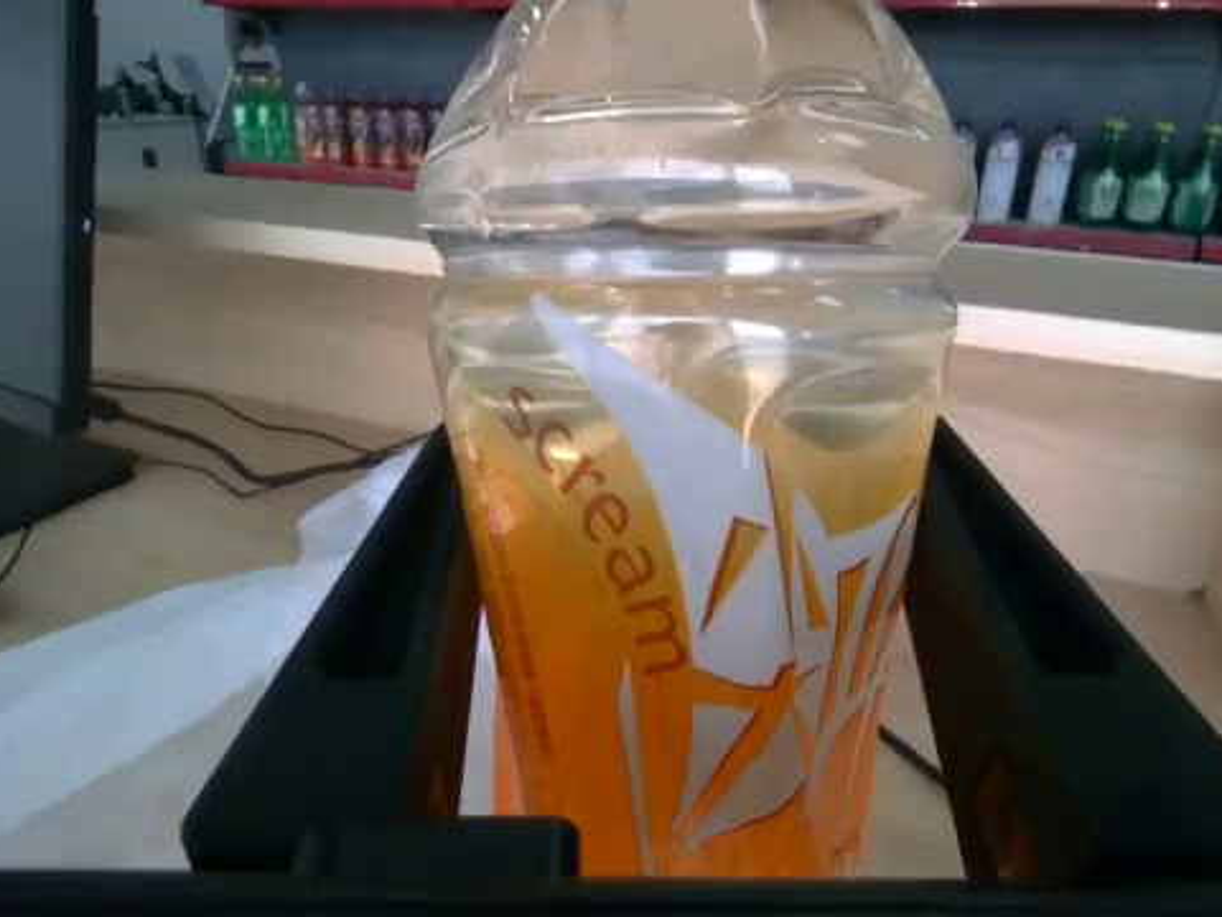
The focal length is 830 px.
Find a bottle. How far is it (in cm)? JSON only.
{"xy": [1052, 177], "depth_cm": 161.4}
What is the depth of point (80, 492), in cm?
50.1
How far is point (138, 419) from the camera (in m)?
0.610
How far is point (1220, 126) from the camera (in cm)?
160.5
